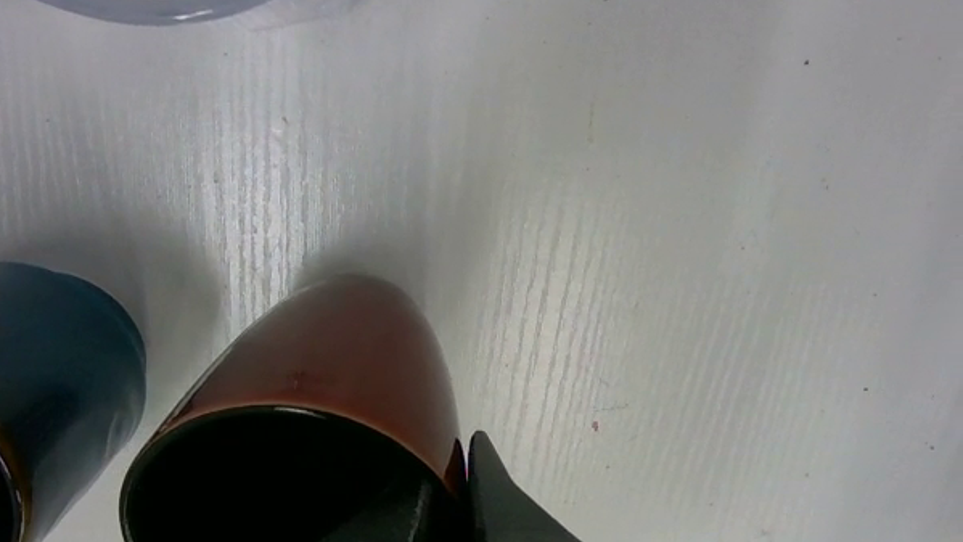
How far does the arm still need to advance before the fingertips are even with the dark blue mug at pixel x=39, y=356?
About 1.2 centimeters.
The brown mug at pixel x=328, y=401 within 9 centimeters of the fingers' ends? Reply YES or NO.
YES.
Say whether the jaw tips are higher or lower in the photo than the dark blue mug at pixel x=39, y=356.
Lower.
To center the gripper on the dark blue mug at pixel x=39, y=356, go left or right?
Left.
